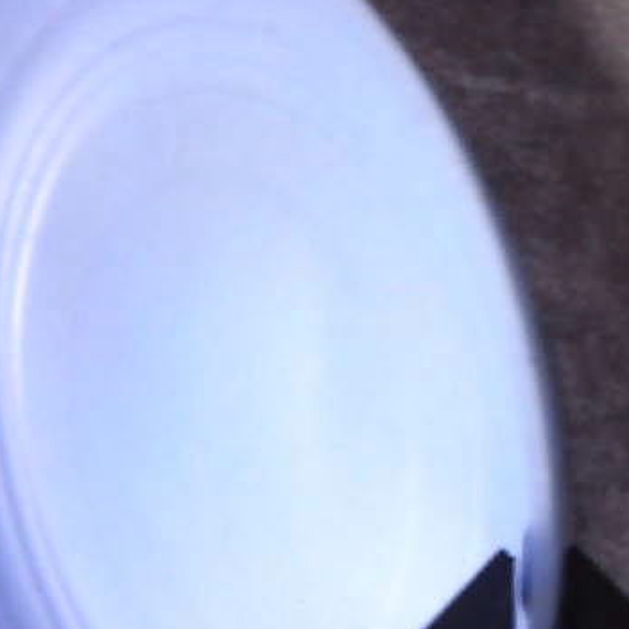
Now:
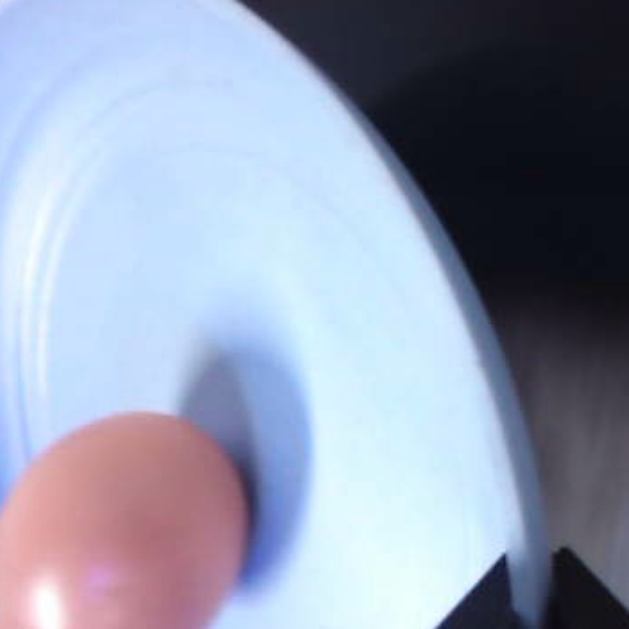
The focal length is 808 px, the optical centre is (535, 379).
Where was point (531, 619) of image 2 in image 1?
on the gripper
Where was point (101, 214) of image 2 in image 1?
out of view
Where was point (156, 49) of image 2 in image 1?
out of view
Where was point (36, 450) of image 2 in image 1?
out of view
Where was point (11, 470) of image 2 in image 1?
out of view
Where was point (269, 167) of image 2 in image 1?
out of view
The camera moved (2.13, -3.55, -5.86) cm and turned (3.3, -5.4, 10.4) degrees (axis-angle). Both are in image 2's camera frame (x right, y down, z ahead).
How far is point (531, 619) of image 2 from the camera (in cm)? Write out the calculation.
Match in image 1: it moves with the camera, so can't triangulate
Estimated depth: about 10.1 cm
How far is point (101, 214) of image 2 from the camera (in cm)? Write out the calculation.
Match in image 1: out of view, so can't triangulate
Estimated depth: about 17.8 cm
